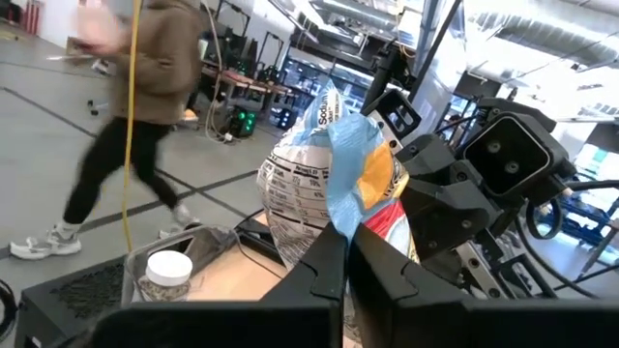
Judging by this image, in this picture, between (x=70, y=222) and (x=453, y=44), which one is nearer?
(x=453, y=44)

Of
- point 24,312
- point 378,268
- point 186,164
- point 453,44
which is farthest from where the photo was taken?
point 186,164

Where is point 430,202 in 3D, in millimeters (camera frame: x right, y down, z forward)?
(69, 15, 181)

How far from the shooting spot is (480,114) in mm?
282

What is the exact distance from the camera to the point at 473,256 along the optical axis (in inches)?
8.05

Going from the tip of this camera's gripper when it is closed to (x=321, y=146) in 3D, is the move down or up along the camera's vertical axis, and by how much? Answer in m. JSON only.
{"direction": "up", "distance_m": 0.029}

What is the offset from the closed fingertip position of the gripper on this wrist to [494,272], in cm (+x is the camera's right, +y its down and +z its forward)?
(10.9, 4.3, 9.4)

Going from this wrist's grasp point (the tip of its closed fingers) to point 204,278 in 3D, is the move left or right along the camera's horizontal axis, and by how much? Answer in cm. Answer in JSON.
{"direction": "left", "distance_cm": 17.9}

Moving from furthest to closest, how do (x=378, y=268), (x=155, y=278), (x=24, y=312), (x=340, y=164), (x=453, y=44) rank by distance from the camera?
(x=453, y=44), (x=24, y=312), (x=155, y=278), (x=340, y=164), (x=378, y=268)

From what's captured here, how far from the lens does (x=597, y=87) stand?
398.4 cm

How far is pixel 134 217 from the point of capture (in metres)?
2.03

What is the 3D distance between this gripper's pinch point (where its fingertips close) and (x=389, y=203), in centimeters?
2.0

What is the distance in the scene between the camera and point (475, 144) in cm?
22.5

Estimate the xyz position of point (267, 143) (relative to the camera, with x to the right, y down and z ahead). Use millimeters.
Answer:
(-708, -534, 4984)

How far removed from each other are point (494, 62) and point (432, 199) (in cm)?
521.9

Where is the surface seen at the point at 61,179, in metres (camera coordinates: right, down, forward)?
(-1.676, 0.014, 2.072)

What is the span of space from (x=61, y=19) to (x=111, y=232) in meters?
5.13

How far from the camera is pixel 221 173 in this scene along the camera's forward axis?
316.8 cm

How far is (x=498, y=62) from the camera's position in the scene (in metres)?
4.41

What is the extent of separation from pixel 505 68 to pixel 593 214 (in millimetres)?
2352

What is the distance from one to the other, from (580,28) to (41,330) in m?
4.96

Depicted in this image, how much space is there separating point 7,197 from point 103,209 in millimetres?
450

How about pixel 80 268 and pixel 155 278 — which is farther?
pixel 80 268

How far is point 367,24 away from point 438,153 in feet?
17.61

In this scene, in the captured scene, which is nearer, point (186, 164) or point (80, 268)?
point (80, 268)

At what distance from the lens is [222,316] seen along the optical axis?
1.39 inches

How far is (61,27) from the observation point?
499.6cm
